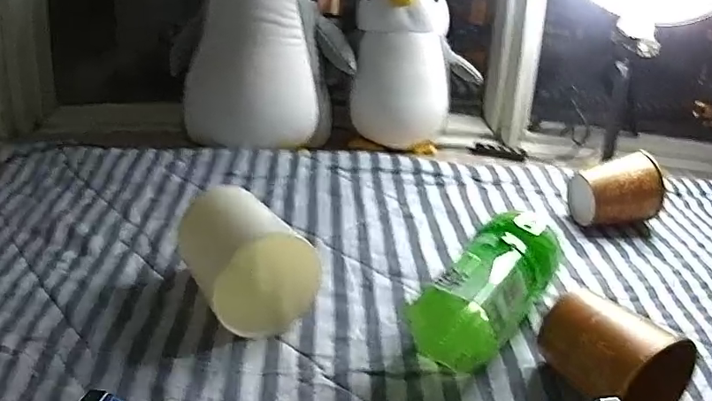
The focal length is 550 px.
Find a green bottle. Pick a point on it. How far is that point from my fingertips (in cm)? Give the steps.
Where the fingertips would meet: at (353, 375), depth ≈ 13.1 cm
Green bottle: at (482, 296), depth ≈ 31.3 cm
Forward = object depth - fingertip depth = 31.3 - 13.1 = 18.2 cm
Right of the fingertips ≈ 7.6 cm
Down from the fingertips ≈ 0.3 cm
Total distance = sqrt(forward^2 + right^2 + down^2) = sqrt(18.2^2 + 7.6^2 + 0.3^2) = 19.7 cm
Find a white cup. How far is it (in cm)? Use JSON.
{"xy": [256, 273], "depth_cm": 33.1}
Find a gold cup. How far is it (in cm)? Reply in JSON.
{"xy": [600, 344], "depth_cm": 28.1}
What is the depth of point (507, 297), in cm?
32.5
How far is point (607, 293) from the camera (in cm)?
41.3
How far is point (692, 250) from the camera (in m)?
0.480
